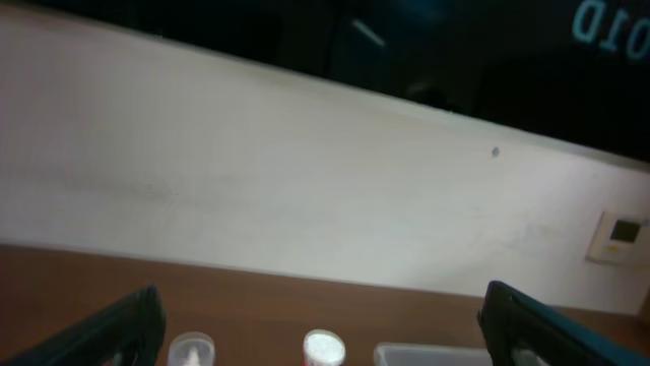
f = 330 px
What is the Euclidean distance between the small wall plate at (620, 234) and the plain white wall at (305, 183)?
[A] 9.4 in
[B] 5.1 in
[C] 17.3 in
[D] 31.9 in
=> D
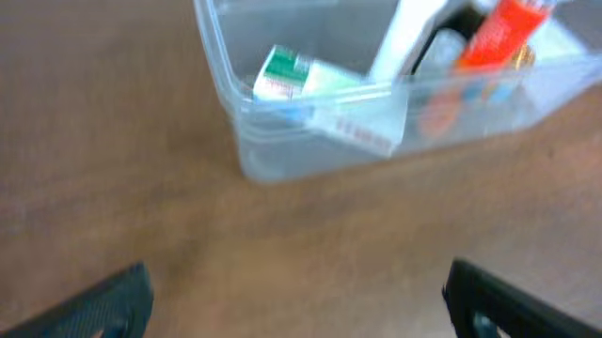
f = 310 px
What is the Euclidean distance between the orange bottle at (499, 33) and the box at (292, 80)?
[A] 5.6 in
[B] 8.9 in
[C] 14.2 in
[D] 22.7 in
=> A
